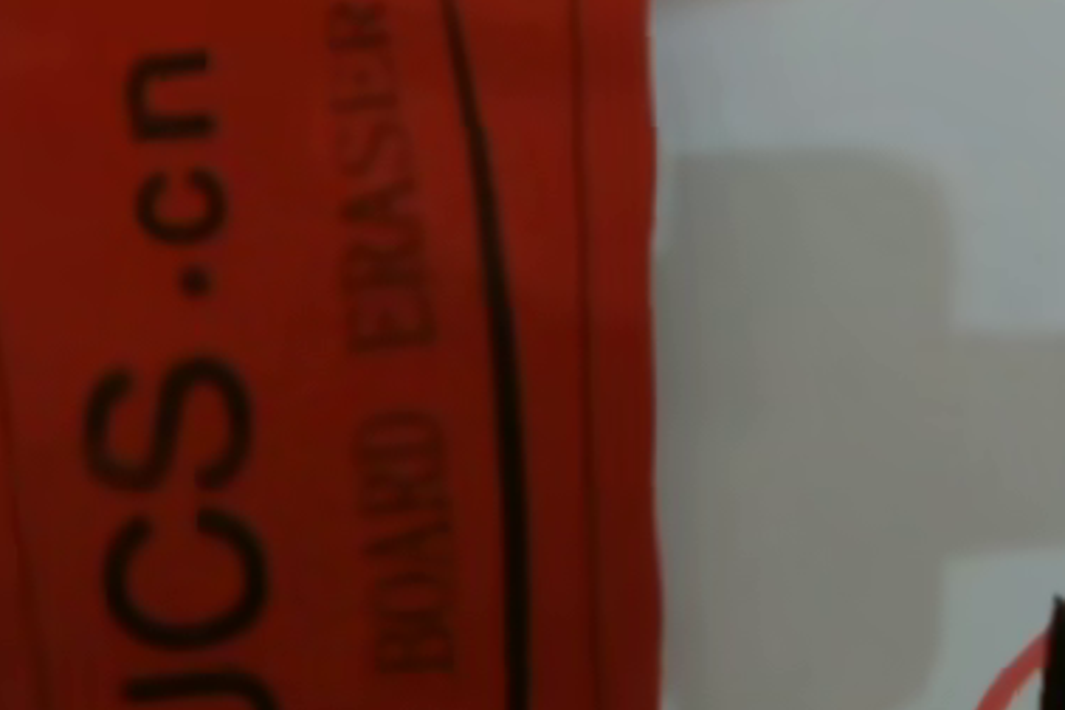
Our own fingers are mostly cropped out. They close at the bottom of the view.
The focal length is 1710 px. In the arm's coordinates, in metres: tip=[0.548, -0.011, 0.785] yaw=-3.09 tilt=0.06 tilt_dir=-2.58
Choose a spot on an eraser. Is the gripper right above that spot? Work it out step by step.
Eraser: at (260, 378)
Spot straight below the gripper: (416, 624)
Error right in the image: about -0.012 m
Error up in the image: about 0.020 m
Image right, in the arm's axes = (cos(yaw), sin(yaw)) = (cos(-3.09), sin(-3.09)) = (-0.999, -0.052)
Image up, in the arm's axes = (-sin(yaw), cos(yaw)) = (0.052, -0.999)
Move = error right * image right + error up * image up = -0.012 * (-0.999, -0.052) + 0.020 * (0.052, -0.999) = (0.013, -0.019) m
New position = tip + move = (0.548, -0.011) + (0.013, -0.019) = (0.561, -0.030) m
Distance to move = sqrt(0.013^2 + (-0.019)^2) = 0.023 m
Lined up (within 0.02 m)? 0.023 >= 0.02, so no
